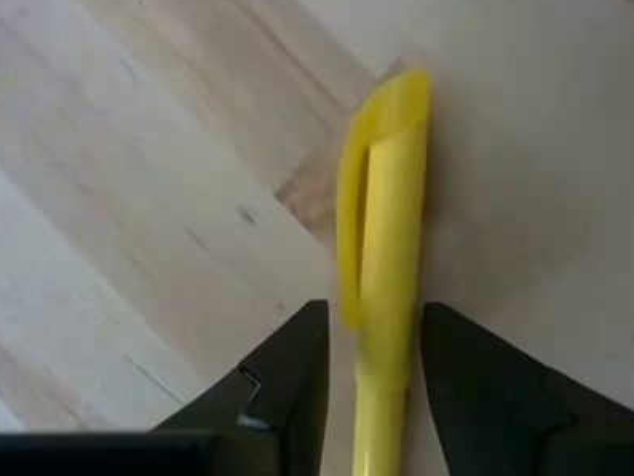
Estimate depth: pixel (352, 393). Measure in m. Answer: around 0.109 metres
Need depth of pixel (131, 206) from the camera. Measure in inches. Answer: around 4.5 inches
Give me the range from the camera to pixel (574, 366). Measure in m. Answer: around 0.102 metres
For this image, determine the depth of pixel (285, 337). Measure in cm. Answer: around 8.6 centimetres
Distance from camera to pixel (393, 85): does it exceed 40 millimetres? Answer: yes
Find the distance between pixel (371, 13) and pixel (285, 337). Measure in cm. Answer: around 6.4 centimetres
